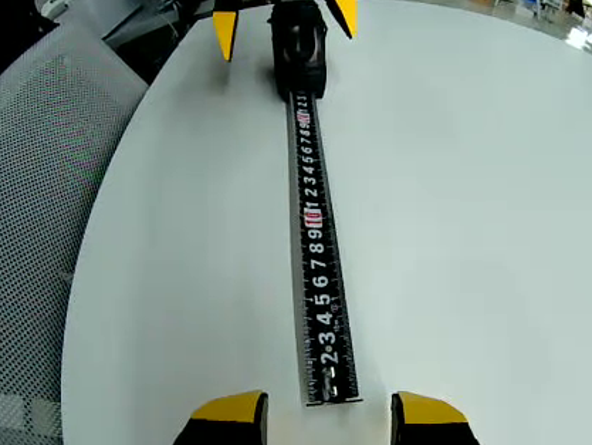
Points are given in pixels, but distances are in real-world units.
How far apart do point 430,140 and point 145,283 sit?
0.226 m

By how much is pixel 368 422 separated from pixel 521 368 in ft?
0.304

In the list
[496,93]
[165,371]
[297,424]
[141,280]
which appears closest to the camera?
[297,424]

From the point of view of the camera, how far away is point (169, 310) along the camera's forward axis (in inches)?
6.42

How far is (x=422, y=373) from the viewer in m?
0.128

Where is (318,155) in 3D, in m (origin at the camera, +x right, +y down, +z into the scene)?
(0.015, -0.047, 0.207)

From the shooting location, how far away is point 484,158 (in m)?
0.194

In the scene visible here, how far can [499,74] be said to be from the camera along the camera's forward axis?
0.844 feet

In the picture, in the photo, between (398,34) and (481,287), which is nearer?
(481,287)

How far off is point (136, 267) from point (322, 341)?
0.432ft

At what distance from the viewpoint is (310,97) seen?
9.60 inches

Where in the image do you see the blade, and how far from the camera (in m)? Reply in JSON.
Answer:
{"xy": [318, 266], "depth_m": 0.160}

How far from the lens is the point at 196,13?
2.859ft

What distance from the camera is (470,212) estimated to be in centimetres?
17.2

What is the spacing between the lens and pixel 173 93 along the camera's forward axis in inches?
11.40

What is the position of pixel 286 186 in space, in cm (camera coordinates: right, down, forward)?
(-0.7, -2.3, 19.8)

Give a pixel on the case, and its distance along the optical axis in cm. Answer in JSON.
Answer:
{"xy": [298, 47], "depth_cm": 23.0}

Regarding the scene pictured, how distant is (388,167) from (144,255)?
0.580 ft

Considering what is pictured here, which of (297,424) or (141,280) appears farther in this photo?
(141,280)
